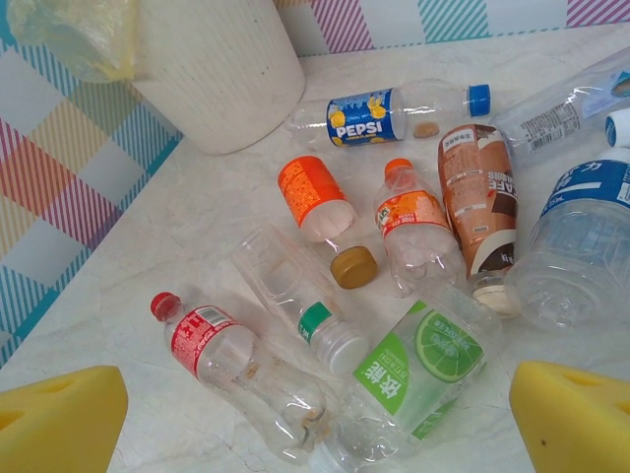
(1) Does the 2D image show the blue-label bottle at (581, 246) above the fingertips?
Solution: Yes.
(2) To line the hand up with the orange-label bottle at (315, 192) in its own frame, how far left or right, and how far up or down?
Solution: Shift 0.2 centimetres right and 5.6 centimetres down.
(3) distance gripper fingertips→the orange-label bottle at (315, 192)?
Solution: About 29.9 centimetres from the orange-label bottle at (315, 192).
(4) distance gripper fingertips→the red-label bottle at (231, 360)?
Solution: About 25.7 centimetres from the red-label bottle at (231, 360).
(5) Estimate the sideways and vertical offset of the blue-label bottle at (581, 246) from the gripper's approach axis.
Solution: It's 16.7 centimetres right and 3.8 centimetres down in the gripper's frame.
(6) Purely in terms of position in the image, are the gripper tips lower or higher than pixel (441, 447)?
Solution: In the image, the gripper tips appear higher than pixel (441, 447).
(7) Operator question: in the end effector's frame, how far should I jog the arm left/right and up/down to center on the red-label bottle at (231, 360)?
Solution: The alignment correction needed for the red-label bottle at (231, 360) in the tool frame is 7.0 centimetres left and 16.7 centimetres down.
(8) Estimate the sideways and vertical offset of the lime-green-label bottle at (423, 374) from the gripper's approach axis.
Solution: Shift 7.1 centimetres right and 11.6 centimetres down.
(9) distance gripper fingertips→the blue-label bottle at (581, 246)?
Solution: About 22.5 centimetres from the blue-label bottle at (581, 246).
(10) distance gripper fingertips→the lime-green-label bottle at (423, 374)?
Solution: About 17.8 centimetres from the lime-green-label bottle at (423, 374).
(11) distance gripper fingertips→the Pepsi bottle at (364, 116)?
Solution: About 37.8 centimetres from the Pepsi bottle at (364, 116).
